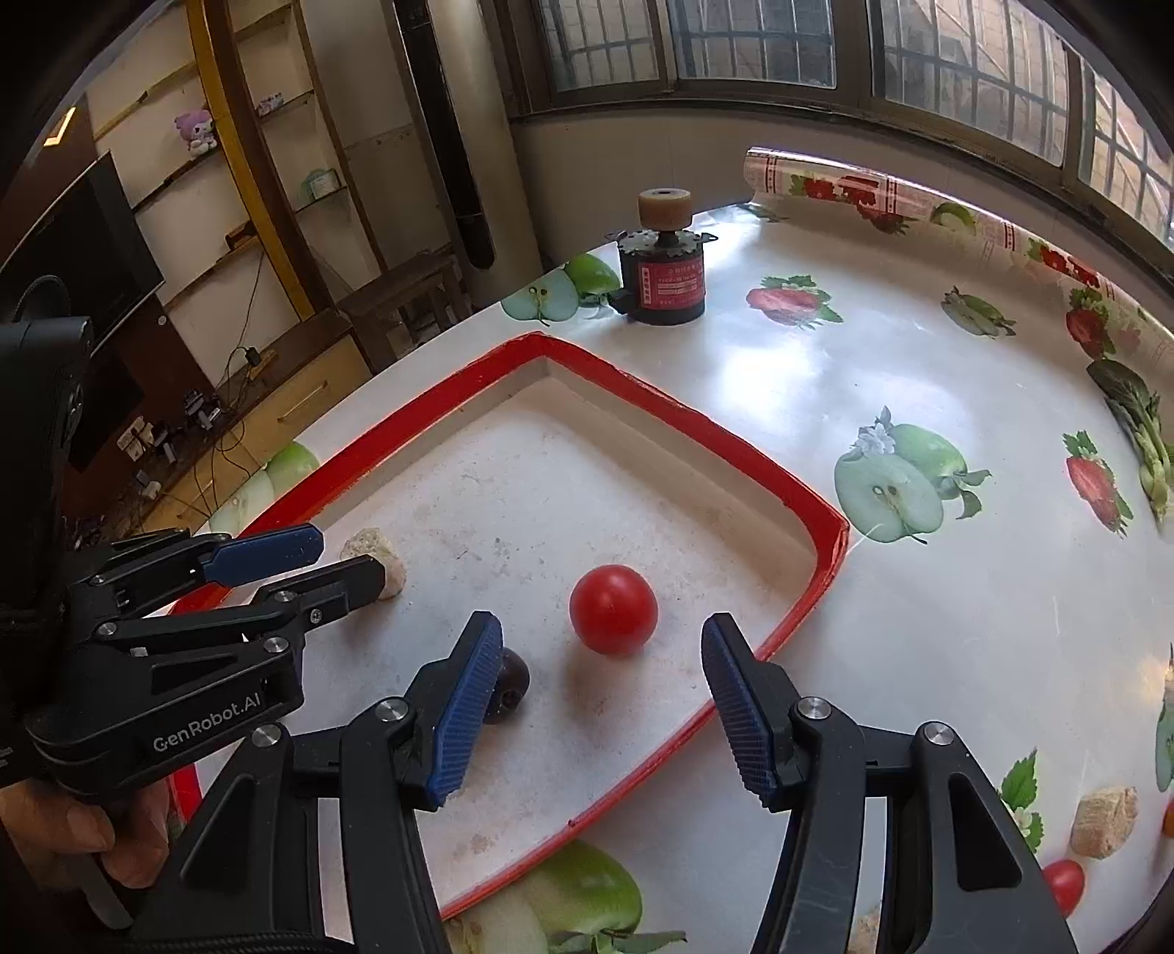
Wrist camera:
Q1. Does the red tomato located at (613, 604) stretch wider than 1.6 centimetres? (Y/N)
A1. Y.

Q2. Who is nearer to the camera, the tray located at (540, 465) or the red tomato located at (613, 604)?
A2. red tomato

